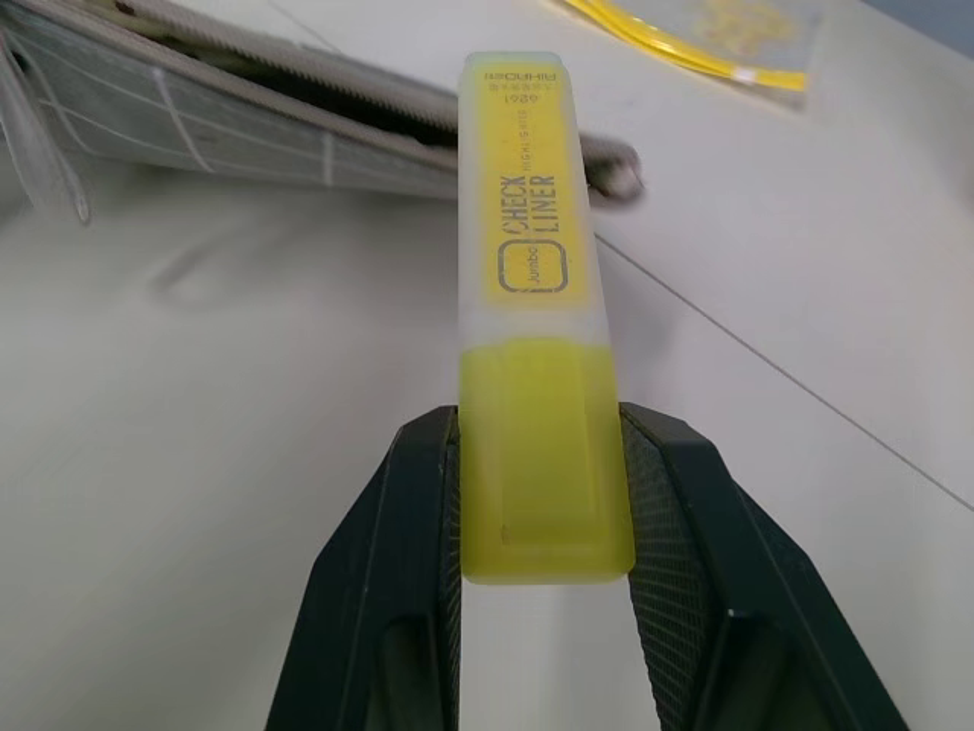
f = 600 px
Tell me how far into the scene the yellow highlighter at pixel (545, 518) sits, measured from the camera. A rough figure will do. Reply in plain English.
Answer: Along the camera's viewing axis, the yellow highlighter at pixel (545, 518) is 8 cm out.
